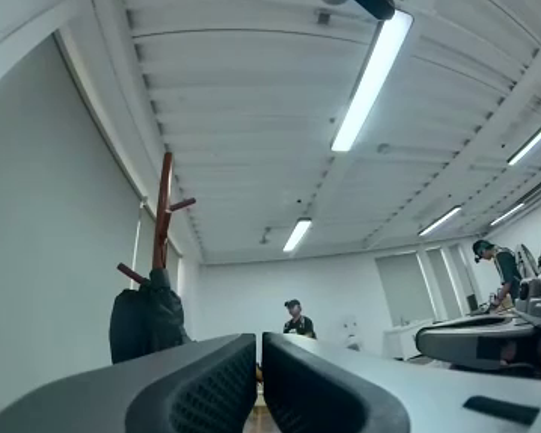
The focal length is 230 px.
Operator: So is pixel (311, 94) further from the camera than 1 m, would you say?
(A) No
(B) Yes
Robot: B
